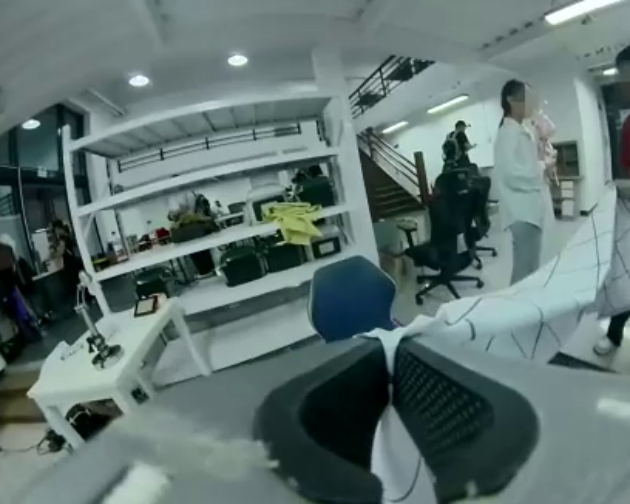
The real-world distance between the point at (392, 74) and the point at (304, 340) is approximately 5.53 m.
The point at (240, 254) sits 1.69 m from the camera.
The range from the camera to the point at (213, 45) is 1.57 m.
